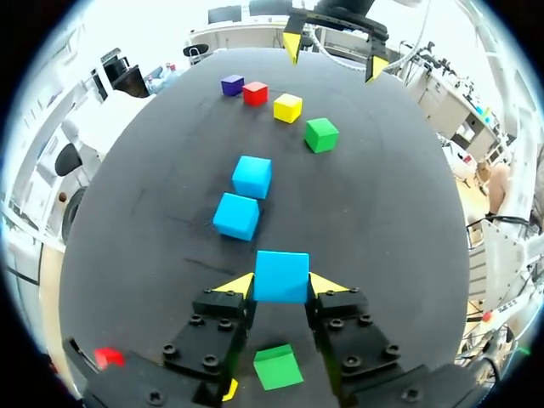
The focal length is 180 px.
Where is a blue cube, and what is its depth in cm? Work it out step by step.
Position in the image: (281, 276)
Endpoints: (254, 276), (309, 279)
Span in the image = sqrt((309 - 254)^2 + (279 - 276)^2) = 55 px
Physical span: about 3.1 cm
Depth = focal length * physical span / span in the image = 180 * 3.1 / 55 = 10.1 cm
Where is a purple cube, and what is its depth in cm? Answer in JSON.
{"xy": [232, 85], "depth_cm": 25.2}
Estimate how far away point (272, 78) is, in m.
0.310
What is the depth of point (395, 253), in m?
0.163
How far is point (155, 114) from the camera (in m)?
0.261
